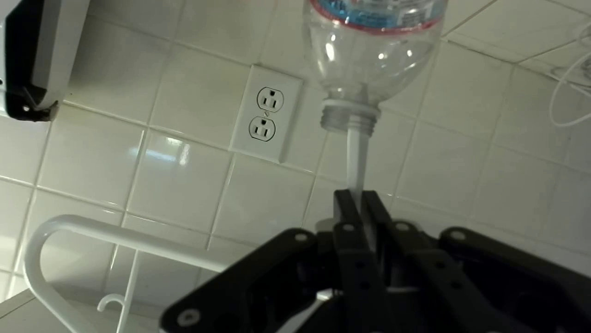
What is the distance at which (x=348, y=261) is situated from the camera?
9.8cm

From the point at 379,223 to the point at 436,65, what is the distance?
38.8 centimetres

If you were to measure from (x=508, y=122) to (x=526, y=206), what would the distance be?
0.121 metres

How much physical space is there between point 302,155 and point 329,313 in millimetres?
361

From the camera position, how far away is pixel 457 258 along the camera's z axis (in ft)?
0.368

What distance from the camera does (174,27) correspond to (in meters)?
0.419

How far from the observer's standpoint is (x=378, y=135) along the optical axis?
0.452m

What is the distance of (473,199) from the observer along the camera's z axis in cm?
46.9

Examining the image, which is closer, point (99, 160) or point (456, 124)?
point (99, 160)

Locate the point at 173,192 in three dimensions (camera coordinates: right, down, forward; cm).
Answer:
(-15.8, 3.0, 43.2)

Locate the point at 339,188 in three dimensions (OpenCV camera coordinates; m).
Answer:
(0.056, 0.026, 0.451)

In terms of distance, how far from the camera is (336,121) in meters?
0.162

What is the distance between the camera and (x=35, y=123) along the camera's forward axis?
41.4cm

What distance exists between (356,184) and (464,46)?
0.391 m

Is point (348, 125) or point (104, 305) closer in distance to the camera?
point (348, 125)

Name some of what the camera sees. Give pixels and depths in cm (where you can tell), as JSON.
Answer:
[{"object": "tiled wall", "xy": [267, 198], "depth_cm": 44.3}, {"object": "bottle", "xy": [366, 60], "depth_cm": 15.1}, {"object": "outlet", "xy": [266, 113], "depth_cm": 43.3}, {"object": "thin white utensil", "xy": [357, 157], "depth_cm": 16.5}, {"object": "white hanger", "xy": [139, 243]}]

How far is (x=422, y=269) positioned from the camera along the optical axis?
0.095 meters

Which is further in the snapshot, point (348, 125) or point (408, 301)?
point (348, 125)
